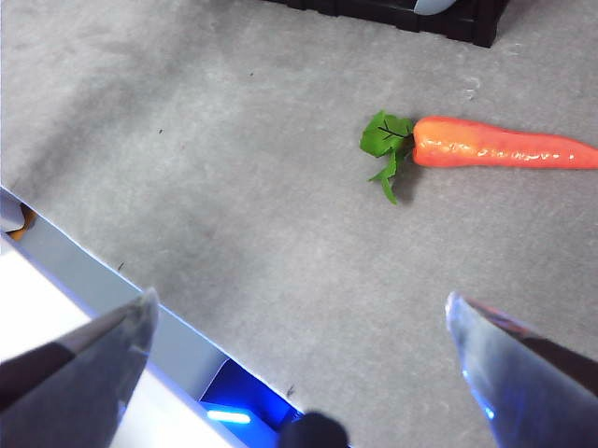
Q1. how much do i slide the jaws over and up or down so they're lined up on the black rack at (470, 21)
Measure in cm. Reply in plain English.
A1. Move 14.5 cm right and 10.3 cm up to align with the black rack at (470, 21).

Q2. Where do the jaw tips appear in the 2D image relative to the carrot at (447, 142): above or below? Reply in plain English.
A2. In the 2D image, the jaw tips are below the carrot at (447, 142).

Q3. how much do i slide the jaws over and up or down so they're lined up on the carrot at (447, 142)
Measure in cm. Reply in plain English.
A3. Move 10.9 cm right and 1.3 cm up to align with the carrot at (447, 142).

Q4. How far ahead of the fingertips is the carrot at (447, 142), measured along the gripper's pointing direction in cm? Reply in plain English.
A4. I'd say 21.0 cm.

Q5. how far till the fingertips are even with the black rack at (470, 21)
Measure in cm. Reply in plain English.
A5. Estimated 29.5 cm.

